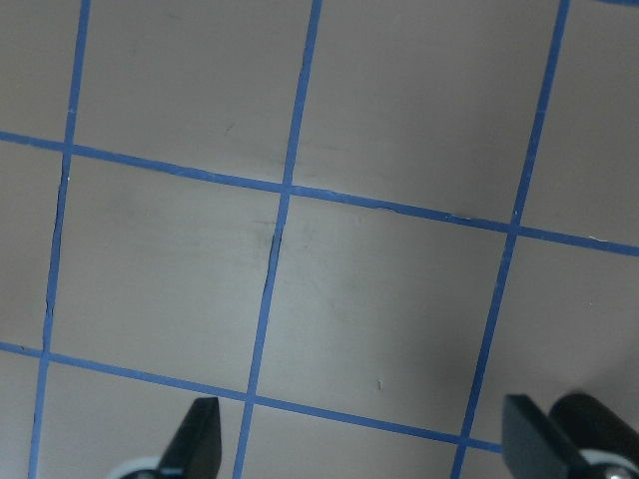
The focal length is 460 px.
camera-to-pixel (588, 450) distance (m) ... 0.44
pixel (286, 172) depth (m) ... 0.49
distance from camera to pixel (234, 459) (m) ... 0.53
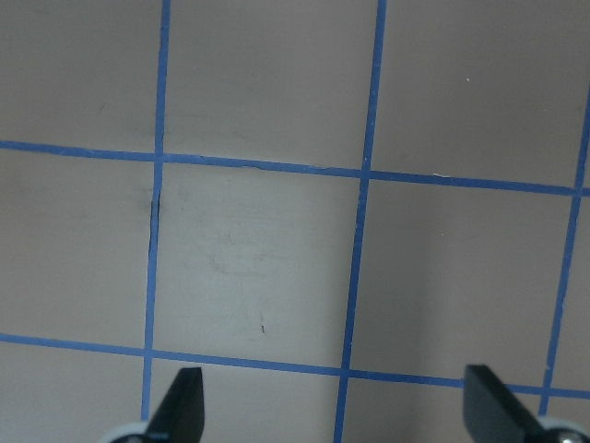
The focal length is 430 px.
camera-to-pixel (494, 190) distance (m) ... 0.49
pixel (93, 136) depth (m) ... 0.50
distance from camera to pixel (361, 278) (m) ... 0.50
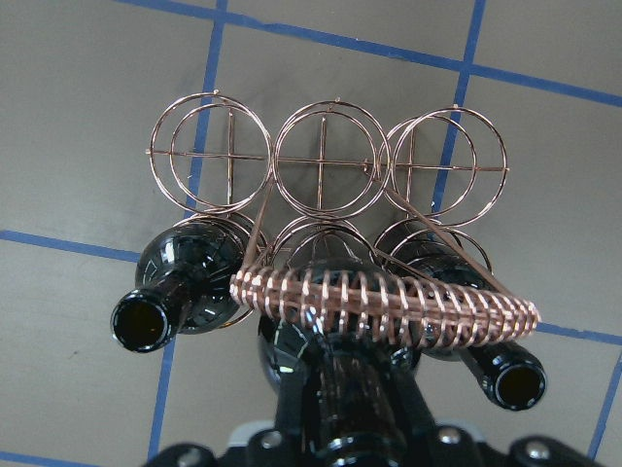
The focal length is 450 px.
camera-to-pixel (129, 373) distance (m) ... 0.46
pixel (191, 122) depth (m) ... 0.43
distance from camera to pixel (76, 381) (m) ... 0.46
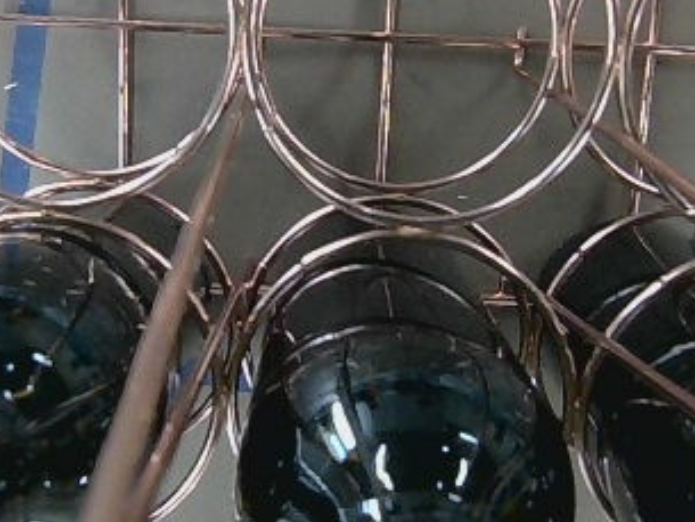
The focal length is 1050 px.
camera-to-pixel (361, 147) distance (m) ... 0.36
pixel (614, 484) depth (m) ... 0.25
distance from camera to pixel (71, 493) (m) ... 0.20
